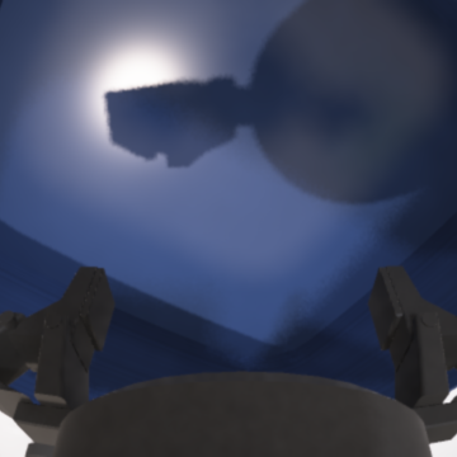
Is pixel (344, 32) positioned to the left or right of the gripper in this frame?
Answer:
right
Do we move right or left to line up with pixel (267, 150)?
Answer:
right
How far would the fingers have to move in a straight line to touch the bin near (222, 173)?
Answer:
60 millimetres
